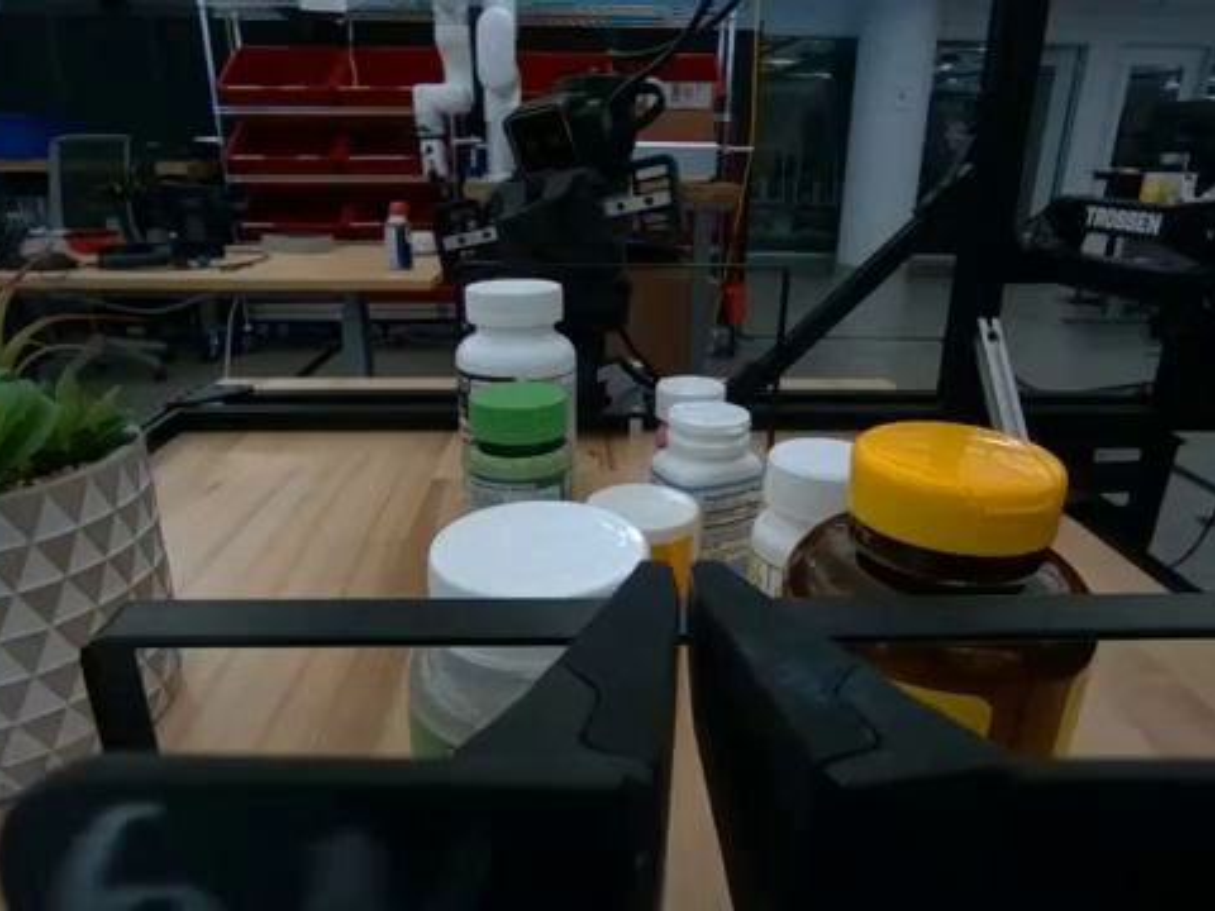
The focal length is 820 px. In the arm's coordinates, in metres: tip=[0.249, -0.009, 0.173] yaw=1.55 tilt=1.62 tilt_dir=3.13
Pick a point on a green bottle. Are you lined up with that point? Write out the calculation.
Green bottle: pixel (520, 456)
Spot straight below the gripper: below the image
Error right in the image ≈ -0.053 m
Error up in the image ≈ 0.240 m
Image right, in the arm's axes = (cos(yaw), sin(yaw)) = (cos(1.55), sin(1.55)) = (0.021, 1.000)
Image up, in the arm's axes = (-sin(yaw), cos(yaw)) = (-1.000, 0.021)
Move = error right × image right + error up × image up = -0.053 × (0.021, 1.000) + 0.240 × (-1.000, 0.021) = (-0.241, -0.048) m
Goal = tip + move = (0.249, -0.009) + (-0.241, -0.048) = (0.008, -0.057) m
Distance to move = √((-0.241)² + (-0.048)²) = 0.246 m
Lined up (within 0.02 m)? 0.246 ≥ 0.02, so no
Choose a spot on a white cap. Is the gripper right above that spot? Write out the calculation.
White cap: pixel (515, 302)
Spot straight below the gripper: below the image
Error right in the image ≈ -0.065 m
Error up in the image ≈ 0.328 m
Image right, in the arm's axes = (cos(yaw), sin(yaw)) = (cos(1.55), sin(1.55)) = (0.021, 1.000)
Image up, in the arm's axes = (-sin(yaw), cos(yaw)) = (-1.000, 0.021)
Move = error right × image right + error up × image up = -0.065 × (0.021, 1.000) + 0.328 × (-1.000, 0.021) = (-0.329, -0.058) m
Goal = tip + move = (0.249, -0.009) + (-0.329, -0.058) = (-0.080, -0.067) m
Distance to move = √((-0.329)² + (-0.058)²) = 0.334 m
Lined up (within 0.02 m)? 0.334 ≥ 0.02, so no
